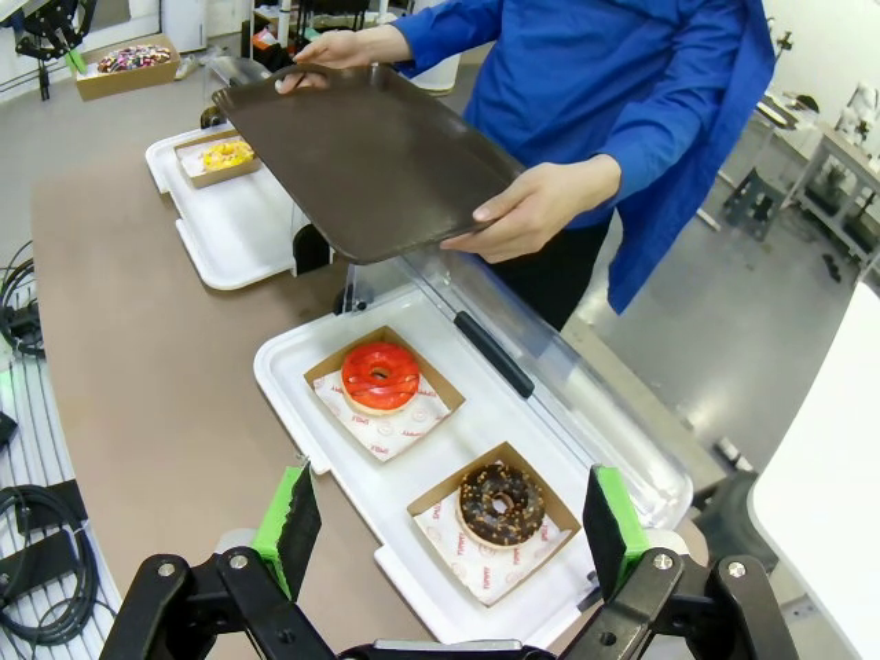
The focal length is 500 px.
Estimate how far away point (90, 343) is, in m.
0.548
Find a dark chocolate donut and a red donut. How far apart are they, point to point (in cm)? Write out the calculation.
Dark chocolate donut: at (497, 481), depth: about 51.0 cm
Red donut: at (380, 371), depth: about 57.1 cm
Offset across the image: about 17.2 cm
Depth offset = 57.1 - 51.0 = 6.1 cm
Total distance = sqrt(offset across the image^2 + depth offset^2) = sqrt(17.2^2 + 6.1^2) = 18.2 cm
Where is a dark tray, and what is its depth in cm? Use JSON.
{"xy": [389, 172], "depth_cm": 54.1}
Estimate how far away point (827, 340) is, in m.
2.452
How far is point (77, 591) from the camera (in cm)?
46.1
